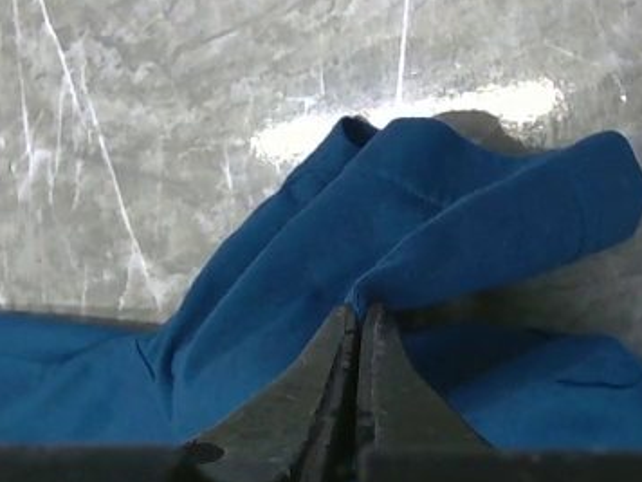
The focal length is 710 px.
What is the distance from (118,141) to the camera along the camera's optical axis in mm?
323

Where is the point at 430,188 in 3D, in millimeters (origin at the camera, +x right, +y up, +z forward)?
(35, 17, 225)

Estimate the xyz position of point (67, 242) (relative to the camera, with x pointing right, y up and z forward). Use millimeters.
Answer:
(-122, -1, 355)

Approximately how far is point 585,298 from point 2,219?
29.3 centimetres

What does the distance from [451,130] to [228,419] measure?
0.507ft

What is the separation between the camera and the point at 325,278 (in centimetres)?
23.9

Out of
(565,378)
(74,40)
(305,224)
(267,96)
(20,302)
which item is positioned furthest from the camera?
(20,302)

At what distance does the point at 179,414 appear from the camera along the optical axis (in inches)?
12.49

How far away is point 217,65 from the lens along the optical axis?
28.5 centimetres

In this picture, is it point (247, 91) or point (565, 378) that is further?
point (247, 91)

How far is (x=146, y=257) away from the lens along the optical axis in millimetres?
328

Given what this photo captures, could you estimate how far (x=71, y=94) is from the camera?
1.091ft

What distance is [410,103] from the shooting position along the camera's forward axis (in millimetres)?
245

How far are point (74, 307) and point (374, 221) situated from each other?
0.640ft

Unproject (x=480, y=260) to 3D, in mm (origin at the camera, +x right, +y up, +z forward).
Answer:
(41, -5, 178)

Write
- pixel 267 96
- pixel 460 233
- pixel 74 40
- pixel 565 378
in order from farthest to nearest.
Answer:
pixel 74 40, pixel 267 96, pixel 565 378, pixel 460 233

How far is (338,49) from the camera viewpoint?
255 millimetres

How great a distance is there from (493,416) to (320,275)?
0.072 m

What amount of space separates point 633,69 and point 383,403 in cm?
15.9

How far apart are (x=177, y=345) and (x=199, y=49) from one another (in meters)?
0.125

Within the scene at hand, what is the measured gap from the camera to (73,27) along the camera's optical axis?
0.323 metres

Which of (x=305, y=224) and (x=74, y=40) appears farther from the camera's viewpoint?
(x=74, y=40)

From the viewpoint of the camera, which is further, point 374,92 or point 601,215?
point 374,92
